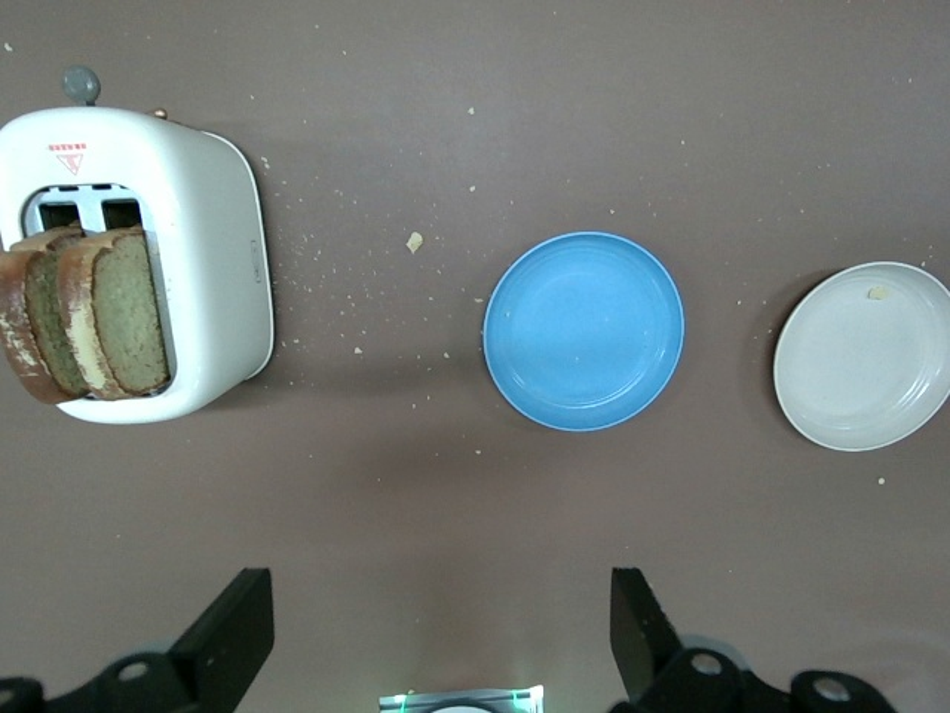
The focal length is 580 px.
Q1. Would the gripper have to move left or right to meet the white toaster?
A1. I'm going with left.

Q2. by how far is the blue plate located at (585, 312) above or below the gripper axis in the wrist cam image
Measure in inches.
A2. 3.0 inches up in the wrist view.

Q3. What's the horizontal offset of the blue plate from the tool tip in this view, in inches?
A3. 4.6 inches right.

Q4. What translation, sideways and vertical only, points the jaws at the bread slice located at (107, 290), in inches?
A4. Approximately 8.6 inches left and 3.6 inches up.

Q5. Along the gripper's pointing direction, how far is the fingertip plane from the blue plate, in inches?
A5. The blue plate: 16.7 inches.

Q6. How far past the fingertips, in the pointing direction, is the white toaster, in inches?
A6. 9.3 inches along the approach axis.

